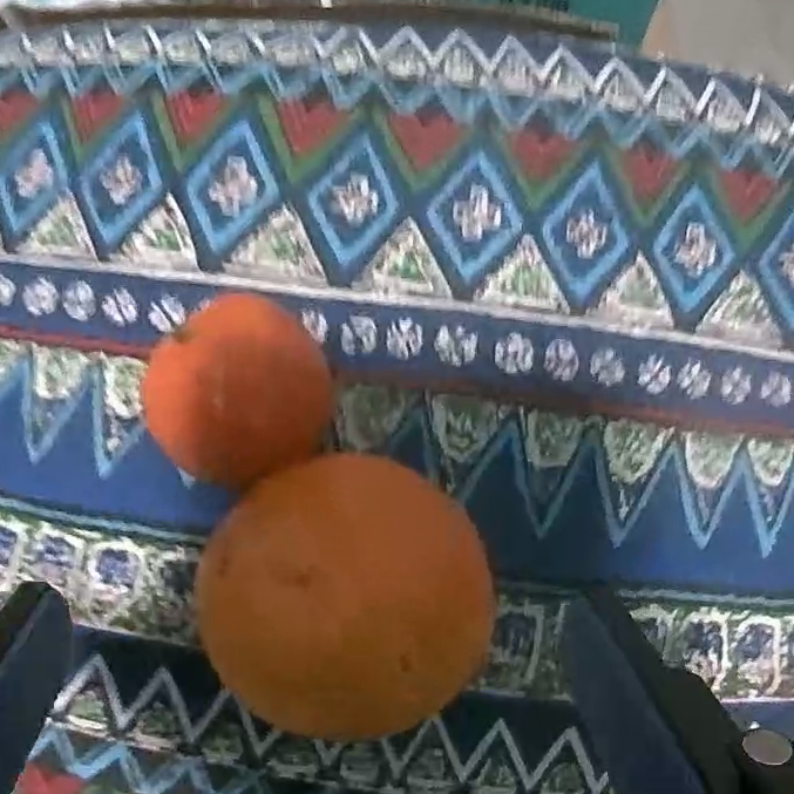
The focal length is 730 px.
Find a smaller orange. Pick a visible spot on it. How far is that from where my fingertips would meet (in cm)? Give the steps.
Where the fingertips would meet: at (320, 606), depth ≈ 12.9 cm
Smaller orange: at (237, 391), depth ≈ 16.2 cm
Ahead = object depth - fingertip depth = 16.2 - 12.9 = 3.3 cm
Right of the fingertips ≈ -1.8 cm
Down from the fingertips ≈ -4.0 cm
Distance = √(ahead² + right² + down²) = √(3.3² + (-1.8)² + (-4.0)²) = 5.5 cm
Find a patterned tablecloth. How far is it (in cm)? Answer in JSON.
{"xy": [698, 377], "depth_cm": 19.3}
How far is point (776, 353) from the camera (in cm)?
19.1
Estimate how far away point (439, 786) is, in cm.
16.5
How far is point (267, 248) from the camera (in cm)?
21.2
